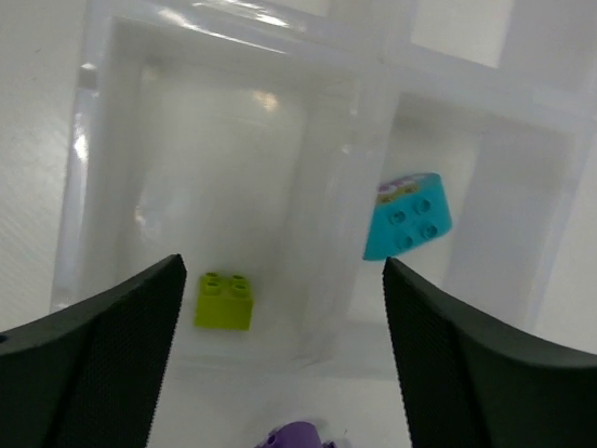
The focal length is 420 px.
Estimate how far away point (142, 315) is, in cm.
11.1
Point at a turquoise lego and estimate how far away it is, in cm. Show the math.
Pixel: (412, 216)
Opposite edges: (391, 182), (411, 248)
Apparent span = sqrt((411 - 391)**2 + (248 - 182)**2) = 69 px
Physical span ~ 4.2 cm
Depth = focal length * physical span / apparent span = 420 * 4.2 / 69 = 25.6 cm
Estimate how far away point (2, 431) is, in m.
0.063
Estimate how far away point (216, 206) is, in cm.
26.1
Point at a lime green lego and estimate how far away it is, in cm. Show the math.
Pixel: (225, 298)
Opposite edges: (197, 299), (252, 304)
Apparent span = sqrt((252 - 197)**2 + (304 - 299)**2) = 55 px
Physical span ~ 3.1 cm
Depth = focal length * physical span / apparent span = 420 * 3.1 / 55 = 23.7 cm
